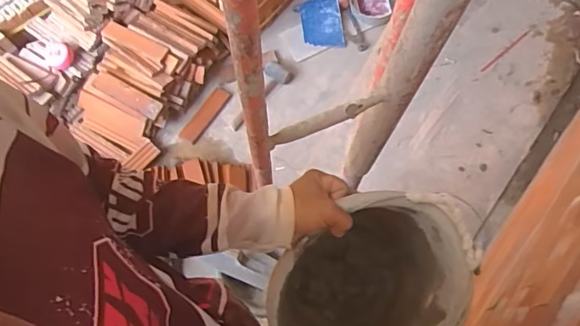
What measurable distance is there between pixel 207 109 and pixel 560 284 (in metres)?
1.276

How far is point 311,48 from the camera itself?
1.779 meters

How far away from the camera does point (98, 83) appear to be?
1548 millimetres

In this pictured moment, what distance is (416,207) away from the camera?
0.564m

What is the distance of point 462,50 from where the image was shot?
1.785m

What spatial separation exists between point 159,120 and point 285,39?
56.9 centimetres

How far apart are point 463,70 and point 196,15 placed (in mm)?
1010

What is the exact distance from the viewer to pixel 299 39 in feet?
5.846

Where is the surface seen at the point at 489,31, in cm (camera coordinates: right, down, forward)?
(76.3, -50.2, 180.2)

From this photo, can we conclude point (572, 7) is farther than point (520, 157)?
Yes

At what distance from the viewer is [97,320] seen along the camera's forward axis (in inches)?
10.38

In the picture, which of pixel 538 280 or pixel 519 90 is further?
pixel 519 90

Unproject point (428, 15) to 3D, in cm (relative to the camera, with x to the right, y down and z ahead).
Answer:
(11.5, -12.3, 39.2)

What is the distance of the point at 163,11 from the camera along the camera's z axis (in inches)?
64.15

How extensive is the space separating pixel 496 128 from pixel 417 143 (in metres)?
0.291

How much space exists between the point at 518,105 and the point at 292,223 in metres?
1.440

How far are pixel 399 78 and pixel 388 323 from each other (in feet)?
1.195

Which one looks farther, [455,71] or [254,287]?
[455,71]

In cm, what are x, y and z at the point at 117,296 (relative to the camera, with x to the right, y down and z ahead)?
(-10.6, 8.2, 28.9)

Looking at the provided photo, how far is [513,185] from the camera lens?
61.06 inches

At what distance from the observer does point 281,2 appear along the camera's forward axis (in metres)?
1.846

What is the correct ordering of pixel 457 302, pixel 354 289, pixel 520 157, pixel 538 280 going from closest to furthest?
pixel 457 302, pixel 354 289, pixel 538 280, pixel 520 157

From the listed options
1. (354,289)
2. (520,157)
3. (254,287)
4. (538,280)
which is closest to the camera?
(354,289)
